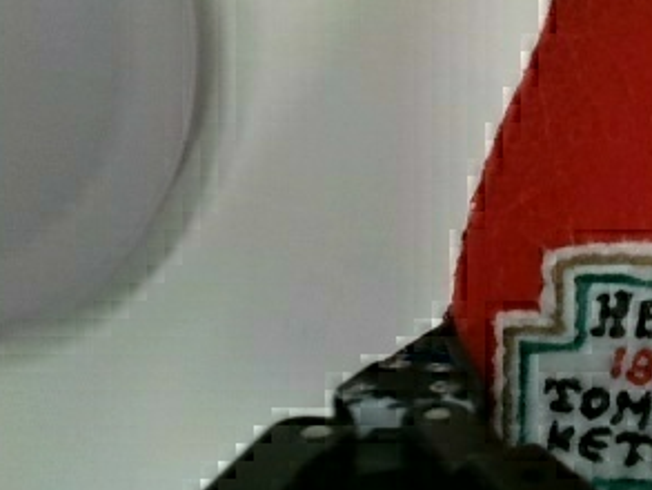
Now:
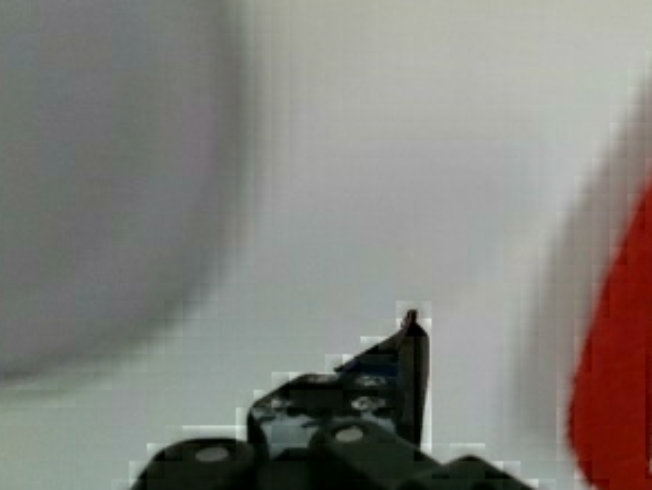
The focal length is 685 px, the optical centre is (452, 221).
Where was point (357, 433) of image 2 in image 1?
on the gripper
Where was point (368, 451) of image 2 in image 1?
on the gripper
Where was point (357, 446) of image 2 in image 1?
on the gripper
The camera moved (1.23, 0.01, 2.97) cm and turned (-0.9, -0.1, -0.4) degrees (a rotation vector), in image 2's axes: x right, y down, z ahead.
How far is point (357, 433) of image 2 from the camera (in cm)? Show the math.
Same point in image 1: it moves with the camera, so can't triangulate
Depth ≈ 10.2 cm
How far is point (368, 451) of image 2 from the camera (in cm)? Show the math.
Same point in image 1: it moves with the camera, so can't triangulate
Depth ≈ 9.8 cm
